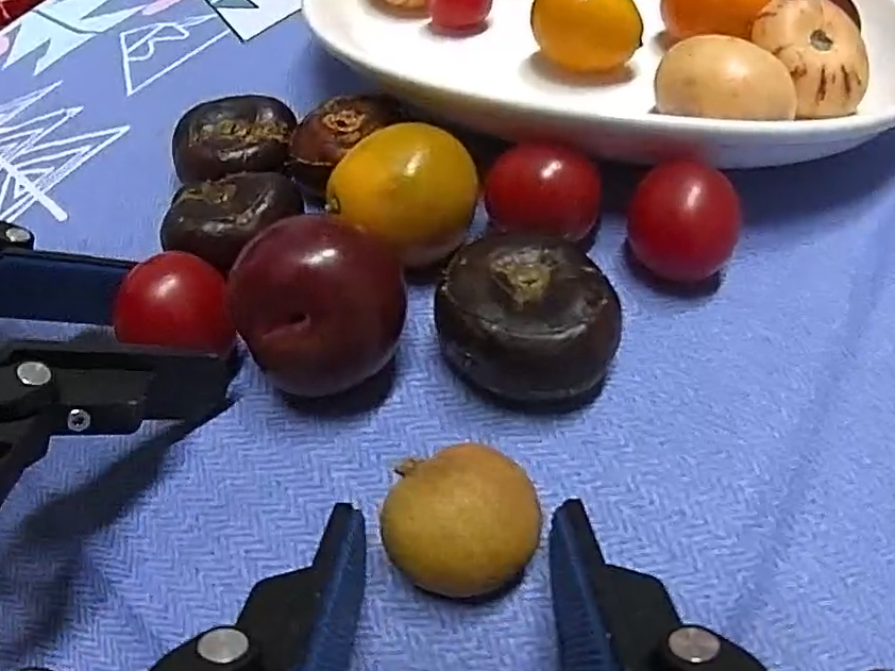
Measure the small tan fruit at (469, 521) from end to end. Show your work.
Physical size: about 3.0 cm
Edges: (381, 541), (540, 506)
Size in pixels = sqrt((540 - 381)^2 + (541 - 506)^2) = 163 px
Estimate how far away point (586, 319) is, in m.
0.136
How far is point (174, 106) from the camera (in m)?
0.249
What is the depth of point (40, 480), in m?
0.143
